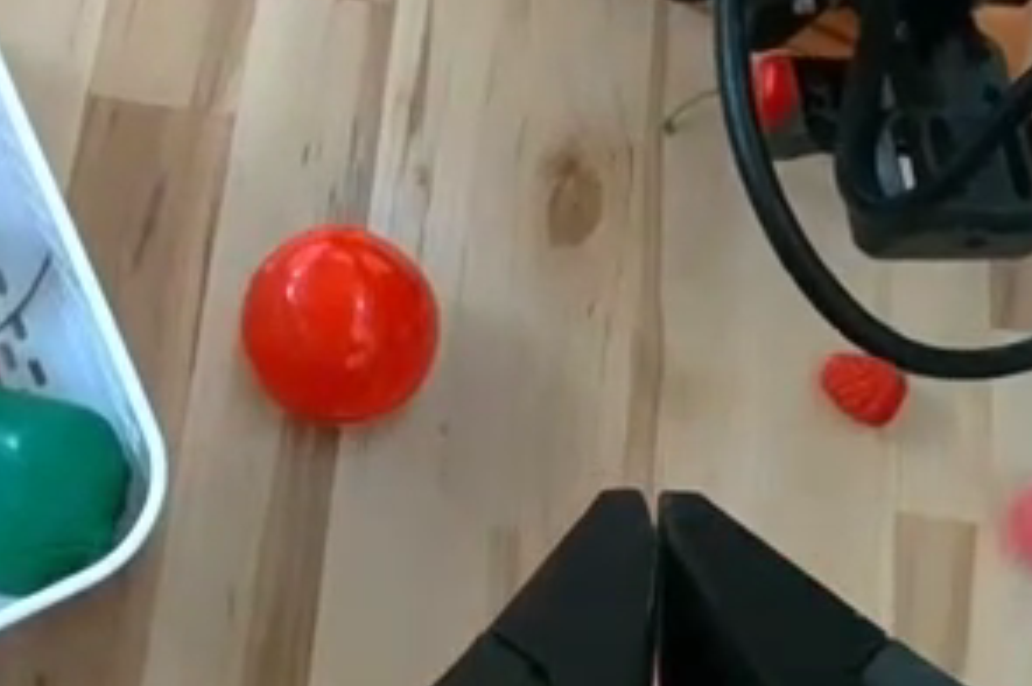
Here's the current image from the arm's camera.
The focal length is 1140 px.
**What width must the gripper clear to close on the red ball near [337, 313]?
a: 1 in
b: 2 in**
b

**Give an estimate of the distance between the red ball near [337, 313] and the green toy pepper near [12, 460].
a: 7 in
b: 16 in
c: 34 in
d: 3 in**
d

